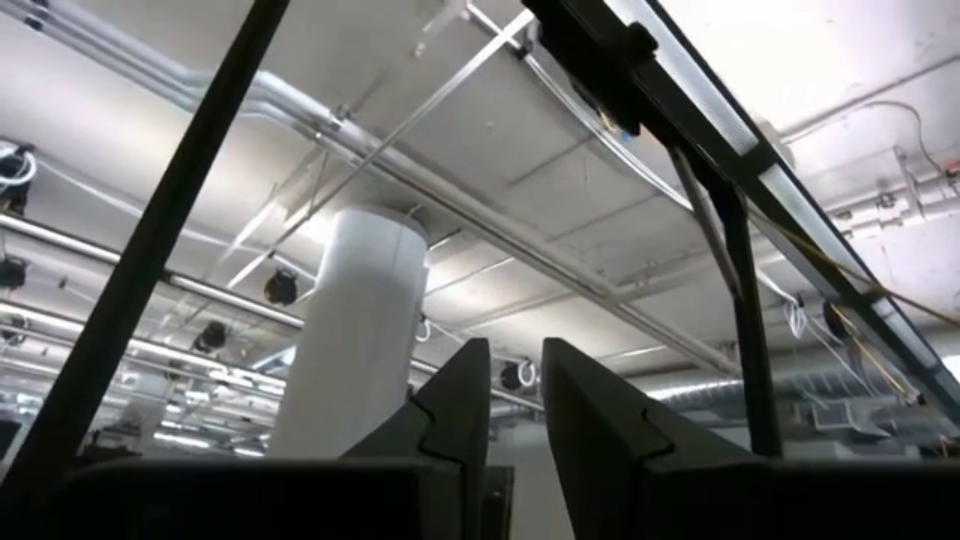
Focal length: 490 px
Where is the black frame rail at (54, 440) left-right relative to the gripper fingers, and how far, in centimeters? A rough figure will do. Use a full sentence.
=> The TCP must translate sideways to align with the black frame rail at (54, 440), by 19 centimeters to the left.
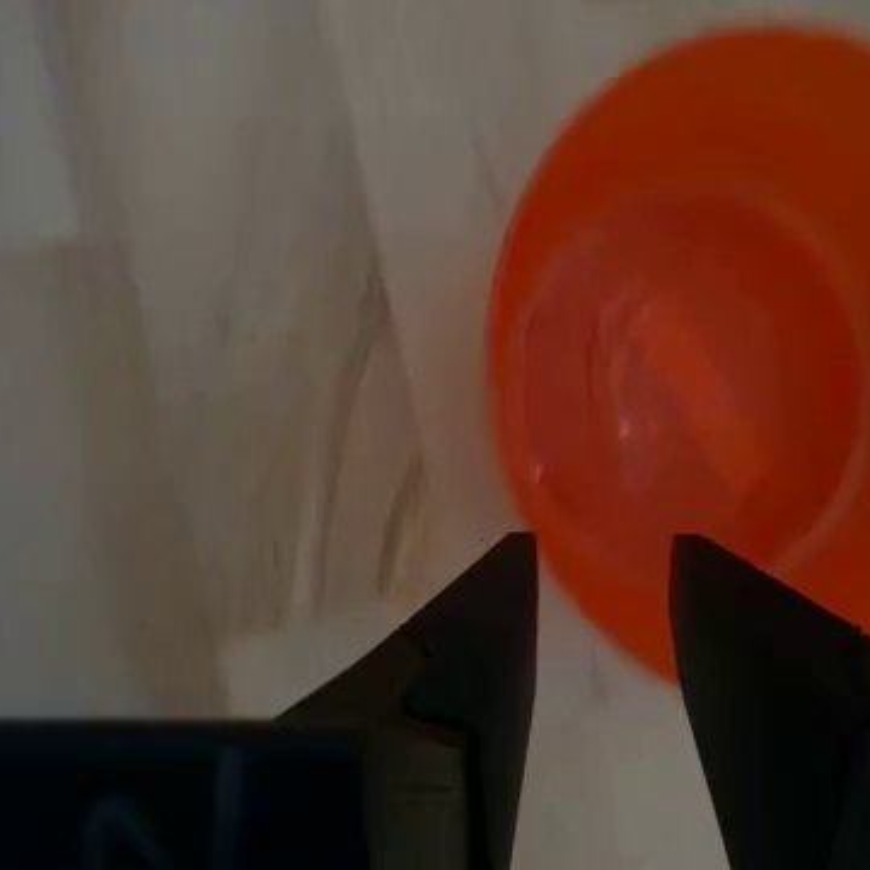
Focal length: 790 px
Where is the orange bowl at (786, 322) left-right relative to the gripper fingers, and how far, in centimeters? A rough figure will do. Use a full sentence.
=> The TCP must translate sideways to align with the orange bowl at (786, 322), by 4 centimeters to the right.
